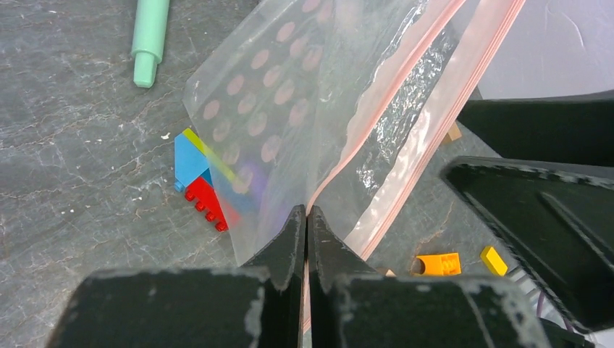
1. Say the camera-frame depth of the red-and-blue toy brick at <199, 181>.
335 millimeters
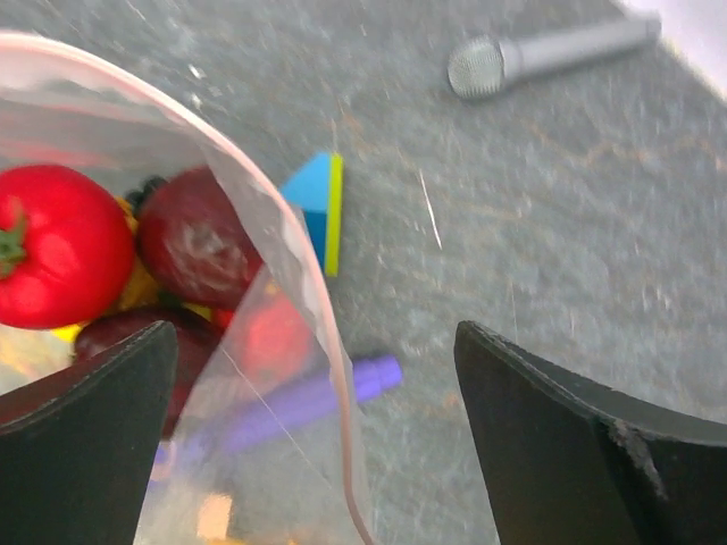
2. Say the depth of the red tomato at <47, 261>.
206 millimeters
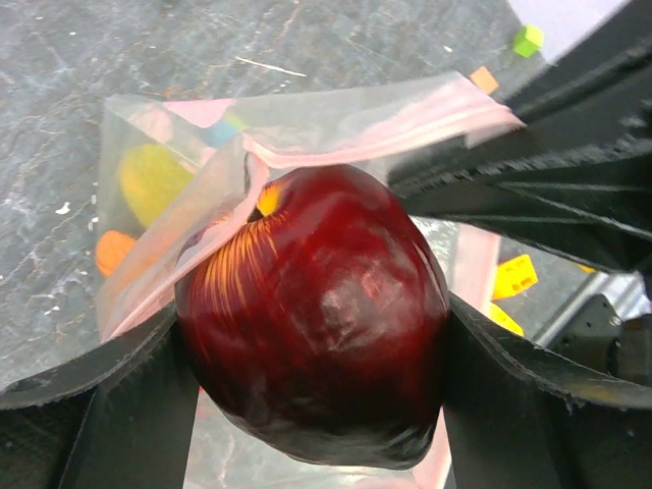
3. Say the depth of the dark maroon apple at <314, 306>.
95 millimeters
